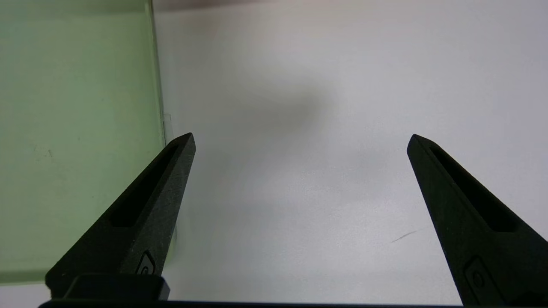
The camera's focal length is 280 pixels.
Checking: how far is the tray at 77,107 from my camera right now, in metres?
0.240 metres

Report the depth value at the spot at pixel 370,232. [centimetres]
24.1 centimetres

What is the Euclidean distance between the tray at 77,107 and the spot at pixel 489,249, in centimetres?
29.2 centimetres

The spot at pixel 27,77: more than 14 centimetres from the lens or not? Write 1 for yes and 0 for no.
1

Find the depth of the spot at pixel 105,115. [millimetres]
240 millimetres

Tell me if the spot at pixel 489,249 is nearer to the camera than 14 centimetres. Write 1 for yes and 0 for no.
1

